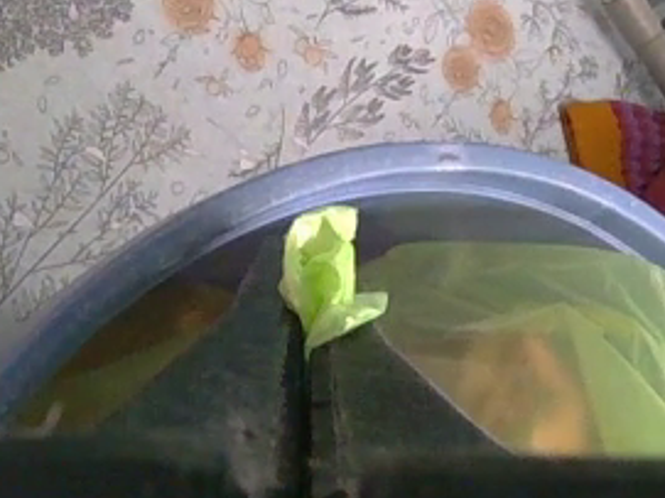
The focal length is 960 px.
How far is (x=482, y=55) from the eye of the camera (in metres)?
0.58

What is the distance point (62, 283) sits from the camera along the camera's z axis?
0.41m

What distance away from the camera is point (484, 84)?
1.891ft

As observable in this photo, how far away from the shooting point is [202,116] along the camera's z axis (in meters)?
0.46

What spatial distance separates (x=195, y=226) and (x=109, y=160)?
0.30m

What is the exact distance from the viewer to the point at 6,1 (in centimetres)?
41.1

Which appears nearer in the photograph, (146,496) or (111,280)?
(146,496)

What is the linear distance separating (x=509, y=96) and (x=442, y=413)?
519mm

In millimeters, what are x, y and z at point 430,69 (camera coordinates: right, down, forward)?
(57, -105, 552)

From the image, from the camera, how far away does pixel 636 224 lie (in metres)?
0.20

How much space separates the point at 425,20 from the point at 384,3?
31mm

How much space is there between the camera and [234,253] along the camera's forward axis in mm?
152

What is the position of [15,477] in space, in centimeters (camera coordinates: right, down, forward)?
(-1.1, 0.8, 3.4)

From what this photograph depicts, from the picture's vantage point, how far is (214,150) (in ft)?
1.52

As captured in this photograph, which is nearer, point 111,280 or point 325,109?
point 111,280

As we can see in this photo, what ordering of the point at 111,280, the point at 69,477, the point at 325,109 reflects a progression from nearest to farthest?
1. the point at 69,477
2. the point at 111,280
3. the point at 325,109
